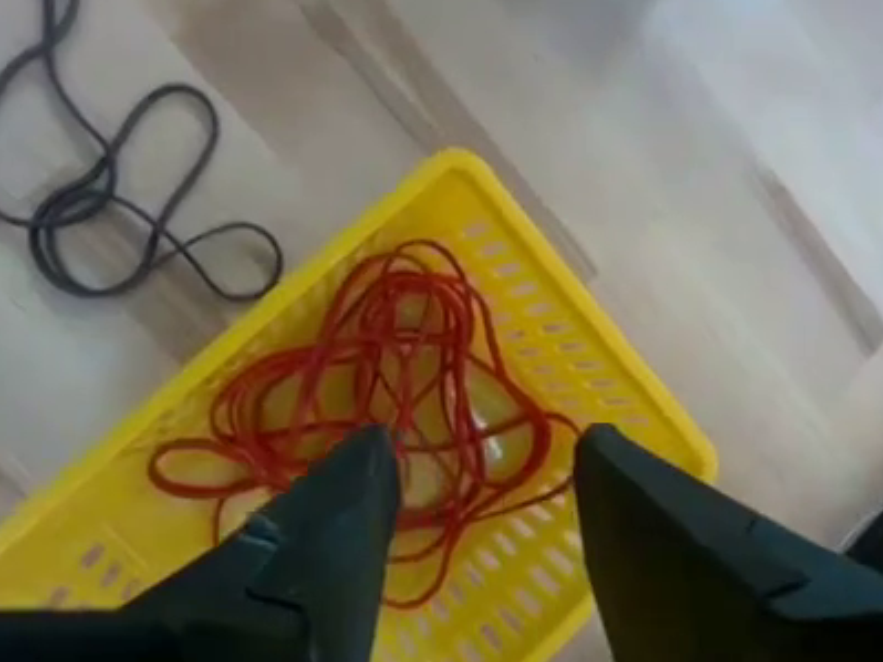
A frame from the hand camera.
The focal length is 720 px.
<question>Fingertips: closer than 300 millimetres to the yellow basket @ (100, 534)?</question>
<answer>yes</answer>
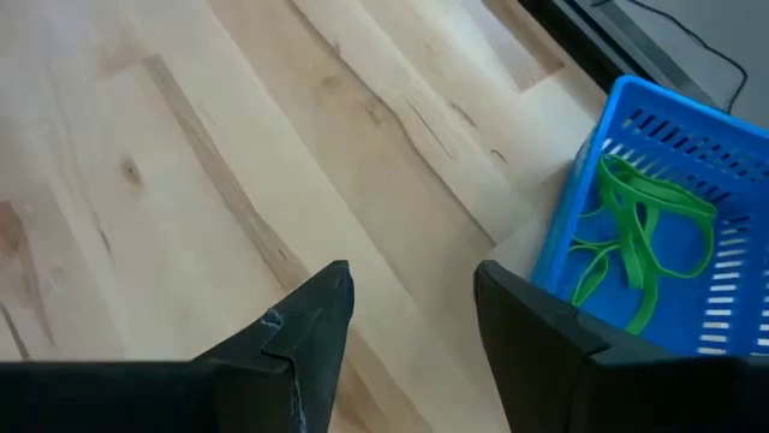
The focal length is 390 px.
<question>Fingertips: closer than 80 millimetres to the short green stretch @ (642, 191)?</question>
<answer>no</answer>
